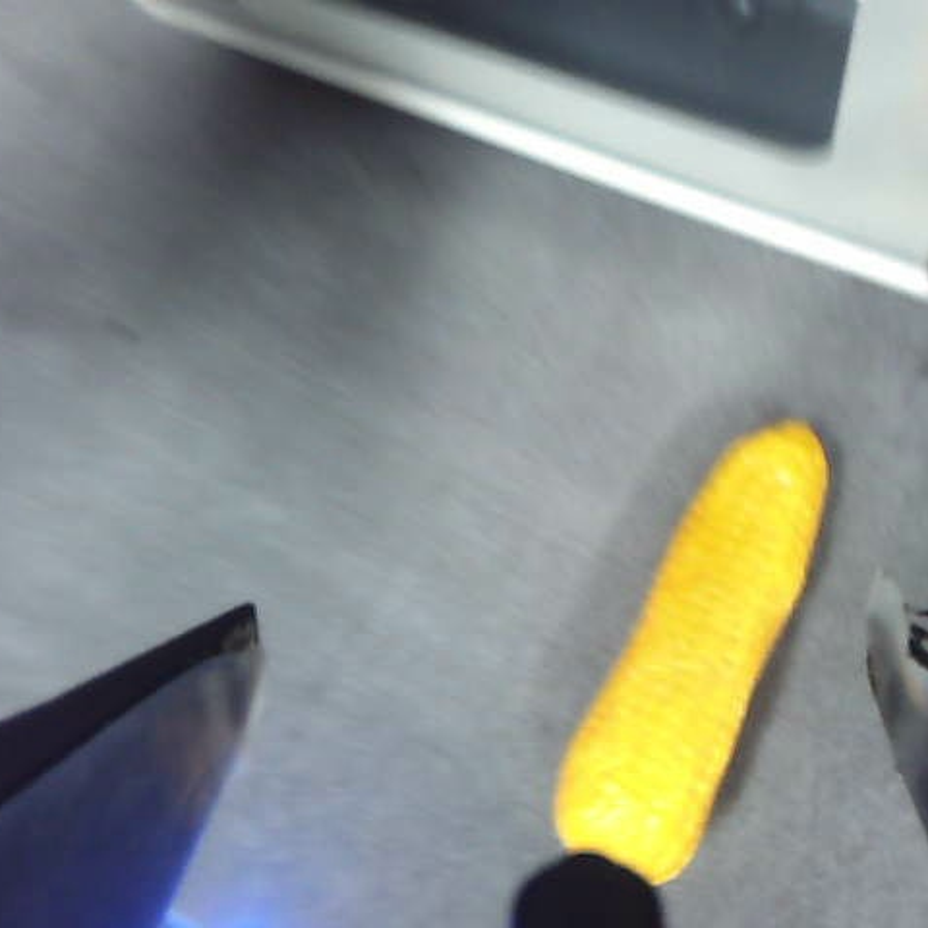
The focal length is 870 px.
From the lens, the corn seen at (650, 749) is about twenty-two centimetres away.
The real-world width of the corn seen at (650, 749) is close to three centimetres.
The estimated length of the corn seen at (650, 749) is thirteen centimetres.
